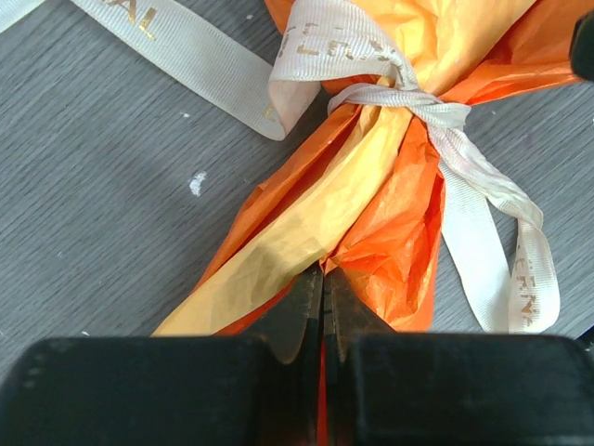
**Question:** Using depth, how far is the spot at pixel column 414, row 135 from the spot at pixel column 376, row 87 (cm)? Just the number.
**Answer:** 2.0

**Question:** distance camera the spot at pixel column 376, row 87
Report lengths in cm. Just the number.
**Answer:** 11.8

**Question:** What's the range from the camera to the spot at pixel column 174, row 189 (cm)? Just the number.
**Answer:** 17.0

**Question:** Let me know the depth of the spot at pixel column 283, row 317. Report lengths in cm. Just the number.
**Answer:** 9.4

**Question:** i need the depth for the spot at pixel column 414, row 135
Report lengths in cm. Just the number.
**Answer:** 12.6

